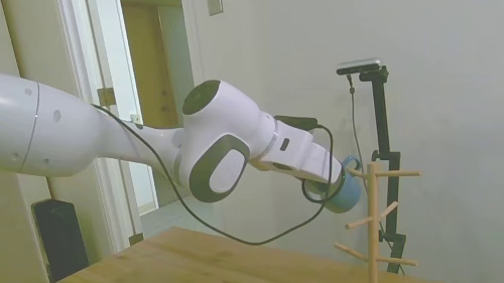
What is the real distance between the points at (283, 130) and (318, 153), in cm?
6.6
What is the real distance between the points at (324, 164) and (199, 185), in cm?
20.5
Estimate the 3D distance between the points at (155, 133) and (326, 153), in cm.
27.8
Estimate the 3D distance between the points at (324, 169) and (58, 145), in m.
0.391
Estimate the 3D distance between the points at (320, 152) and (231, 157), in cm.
14.9
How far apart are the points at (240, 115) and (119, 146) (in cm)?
19.0
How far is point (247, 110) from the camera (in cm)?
58.6
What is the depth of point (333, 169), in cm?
64.1
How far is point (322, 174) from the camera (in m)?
0.630
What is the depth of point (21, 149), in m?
0.420
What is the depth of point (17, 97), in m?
0.413
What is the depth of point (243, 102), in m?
0.584
